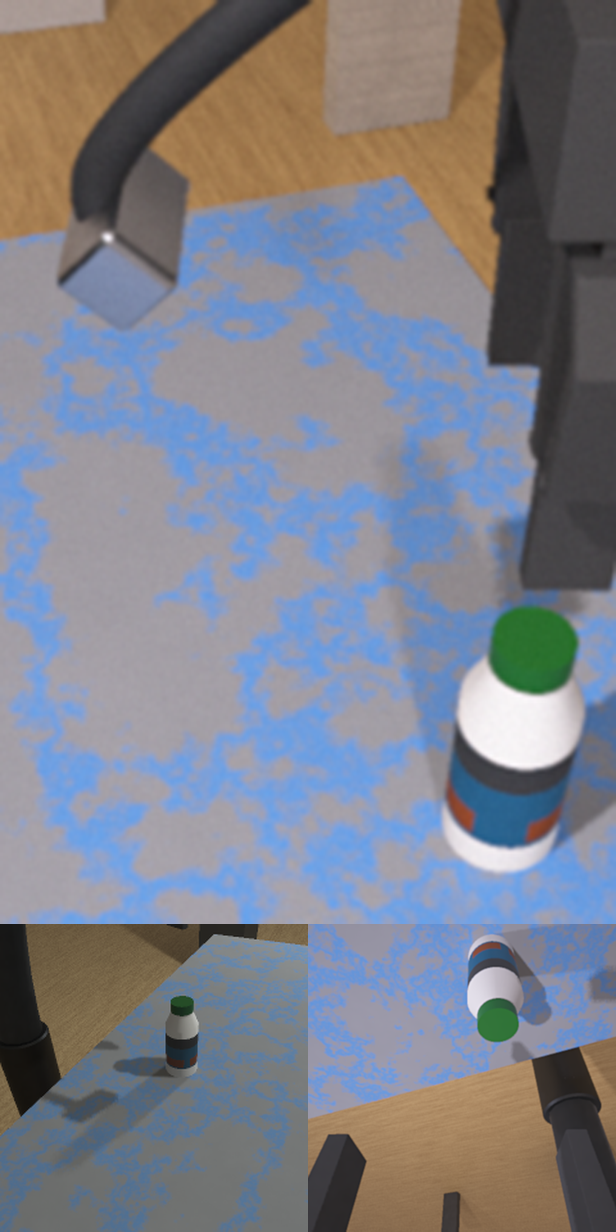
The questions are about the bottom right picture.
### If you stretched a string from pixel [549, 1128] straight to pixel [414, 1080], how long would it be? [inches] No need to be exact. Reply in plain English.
Around 63 in, point to point.

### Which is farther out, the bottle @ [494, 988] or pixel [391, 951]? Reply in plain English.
That's pixel [391, 951].

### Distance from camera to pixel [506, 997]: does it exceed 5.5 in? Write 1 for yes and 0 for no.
1

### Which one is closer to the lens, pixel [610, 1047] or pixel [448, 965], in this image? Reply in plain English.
Looks like pixel [448, 965].

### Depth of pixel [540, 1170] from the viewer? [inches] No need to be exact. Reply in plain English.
91 in, roughly.

